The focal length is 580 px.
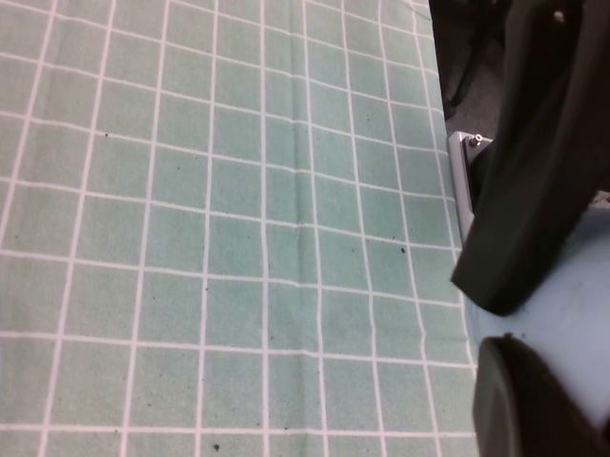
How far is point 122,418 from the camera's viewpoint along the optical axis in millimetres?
309

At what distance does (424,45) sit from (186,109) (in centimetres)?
27.3

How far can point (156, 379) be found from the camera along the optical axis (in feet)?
1.07

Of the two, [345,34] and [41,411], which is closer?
[41,411]

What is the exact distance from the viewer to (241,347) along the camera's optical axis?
35.3cm

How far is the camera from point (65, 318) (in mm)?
322

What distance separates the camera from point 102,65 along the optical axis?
0.41m

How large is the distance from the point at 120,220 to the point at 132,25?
170 millimetres

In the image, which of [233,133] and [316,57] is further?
[316,57]

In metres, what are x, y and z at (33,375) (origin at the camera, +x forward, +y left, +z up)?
(0.303, 0.141, -0.073)

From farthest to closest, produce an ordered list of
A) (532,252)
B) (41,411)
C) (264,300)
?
(264,300) → (41,411) → (532,252)

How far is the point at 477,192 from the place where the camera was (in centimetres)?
48.2

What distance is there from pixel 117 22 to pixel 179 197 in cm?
15.4

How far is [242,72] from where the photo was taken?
0.46m

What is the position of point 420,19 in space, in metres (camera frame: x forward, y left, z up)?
(0.595, -0.116, 0.219)

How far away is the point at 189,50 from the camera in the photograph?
45.1 centimetres

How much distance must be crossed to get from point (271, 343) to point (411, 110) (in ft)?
0.87
